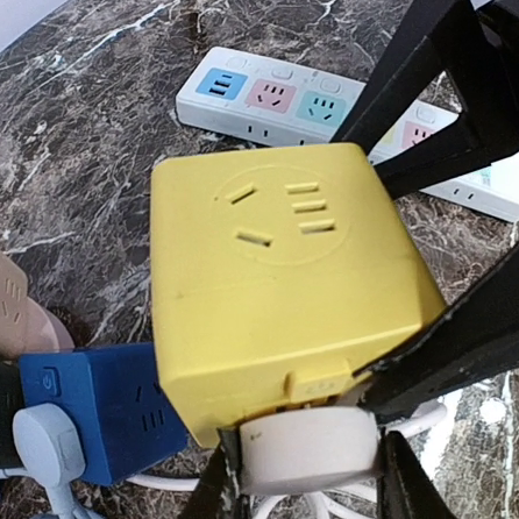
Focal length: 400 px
Prompt: Report the horizontal and vertical correction that brings the gripper in line with the white plug at [305, 449].
Response: 0.2 inches to the left and 0.8 inches up should do it.

Prompt: For alignment with the yellow cube socket at [276, 298], what lateral step should the arm take?
Response: About 0.4 inches to the left, I think.

